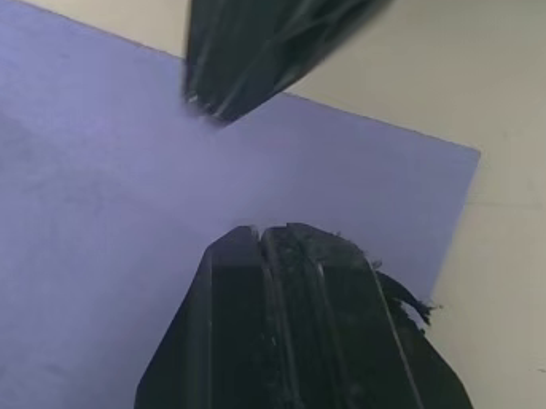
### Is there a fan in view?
no

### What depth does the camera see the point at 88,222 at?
10.7 centimeters

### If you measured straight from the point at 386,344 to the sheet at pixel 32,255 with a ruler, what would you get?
6.6 centimeters

